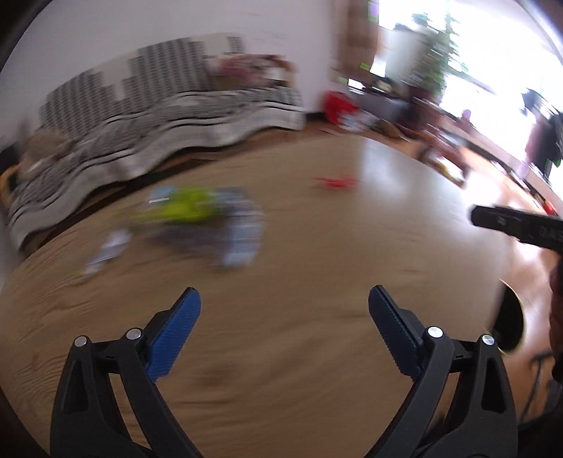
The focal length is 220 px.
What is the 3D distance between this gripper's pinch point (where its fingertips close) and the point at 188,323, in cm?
6.1

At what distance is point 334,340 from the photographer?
175 mm

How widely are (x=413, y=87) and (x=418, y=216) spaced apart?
2311mm

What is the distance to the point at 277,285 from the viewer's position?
0.220m

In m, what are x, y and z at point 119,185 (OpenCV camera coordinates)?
(-0.659, -0.174, 0.679)

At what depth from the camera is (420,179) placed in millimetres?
384

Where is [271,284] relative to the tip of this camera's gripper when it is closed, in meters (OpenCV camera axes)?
(-0.011, 0.023, 0.091)

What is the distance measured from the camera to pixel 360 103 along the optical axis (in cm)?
223.1

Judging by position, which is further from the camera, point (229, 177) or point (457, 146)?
point (457, 146)

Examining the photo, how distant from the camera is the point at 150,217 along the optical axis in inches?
11.86

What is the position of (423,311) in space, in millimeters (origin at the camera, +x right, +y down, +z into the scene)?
(154, 90, 187)

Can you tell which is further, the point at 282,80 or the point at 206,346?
the point at 282,80

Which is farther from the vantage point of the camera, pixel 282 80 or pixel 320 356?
pixel 282 80

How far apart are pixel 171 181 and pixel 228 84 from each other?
1005 mm

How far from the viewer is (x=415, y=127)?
6.113ft

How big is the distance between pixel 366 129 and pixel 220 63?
1.572 m

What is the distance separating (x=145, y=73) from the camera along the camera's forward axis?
0.840 metres

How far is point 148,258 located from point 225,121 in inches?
30.27

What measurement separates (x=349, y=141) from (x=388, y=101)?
2070mm

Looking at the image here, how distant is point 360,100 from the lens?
219.5 centimetres

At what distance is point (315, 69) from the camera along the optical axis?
169.1cm

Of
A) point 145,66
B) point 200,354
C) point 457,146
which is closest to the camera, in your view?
point 200,354

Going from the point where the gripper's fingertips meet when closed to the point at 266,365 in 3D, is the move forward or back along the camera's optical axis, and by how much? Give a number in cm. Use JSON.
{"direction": "forward", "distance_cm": 2.9}

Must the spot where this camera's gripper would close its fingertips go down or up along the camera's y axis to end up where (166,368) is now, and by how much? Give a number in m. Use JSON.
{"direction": "down", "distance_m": 0.020}

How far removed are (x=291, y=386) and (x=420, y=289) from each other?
17.5 centimetres

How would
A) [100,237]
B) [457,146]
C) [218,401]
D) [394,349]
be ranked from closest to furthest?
[394,349] < [218,401] < [100,237] < [457,146]

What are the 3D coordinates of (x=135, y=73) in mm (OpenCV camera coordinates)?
(-872, -921, 805)
